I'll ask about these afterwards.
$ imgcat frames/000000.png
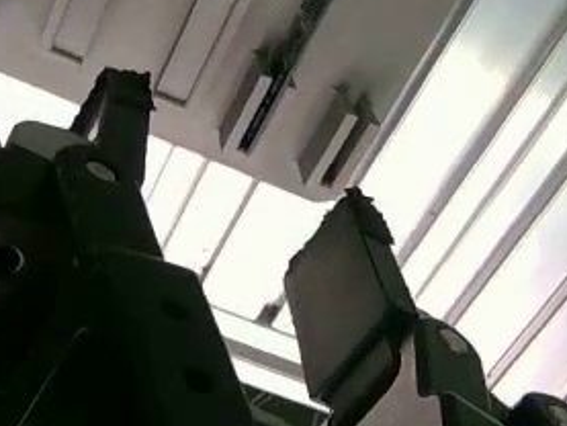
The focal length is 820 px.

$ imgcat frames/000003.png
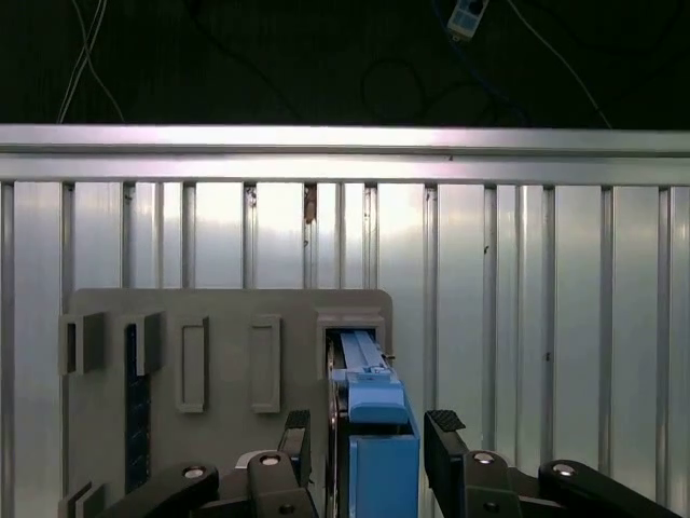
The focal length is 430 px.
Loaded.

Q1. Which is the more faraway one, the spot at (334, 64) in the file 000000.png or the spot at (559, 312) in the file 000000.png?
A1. The spot at (559, 312) in the file 000000.png

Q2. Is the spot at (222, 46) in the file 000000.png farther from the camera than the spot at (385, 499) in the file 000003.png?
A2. Yes

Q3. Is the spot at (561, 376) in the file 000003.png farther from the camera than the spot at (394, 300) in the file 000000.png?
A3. Yes

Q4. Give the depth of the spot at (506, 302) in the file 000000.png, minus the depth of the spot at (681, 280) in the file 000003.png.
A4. 11.1 centimeters

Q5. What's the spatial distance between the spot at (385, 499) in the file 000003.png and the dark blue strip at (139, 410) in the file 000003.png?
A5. 19.5 centimeters

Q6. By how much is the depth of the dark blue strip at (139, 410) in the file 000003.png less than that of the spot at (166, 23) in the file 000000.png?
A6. 4.6 centimeters

